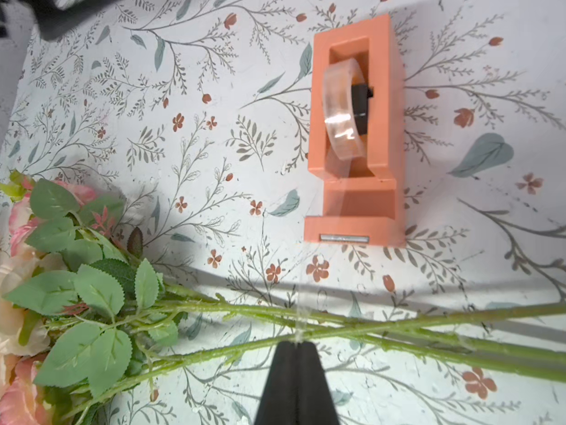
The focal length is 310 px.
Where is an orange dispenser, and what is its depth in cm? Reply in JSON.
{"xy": [356, 157], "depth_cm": 16.3}
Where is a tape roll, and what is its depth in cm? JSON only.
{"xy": [344, 73], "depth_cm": 15.2}
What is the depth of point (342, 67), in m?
0.154
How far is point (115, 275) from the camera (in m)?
0.239
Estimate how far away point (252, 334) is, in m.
0.227
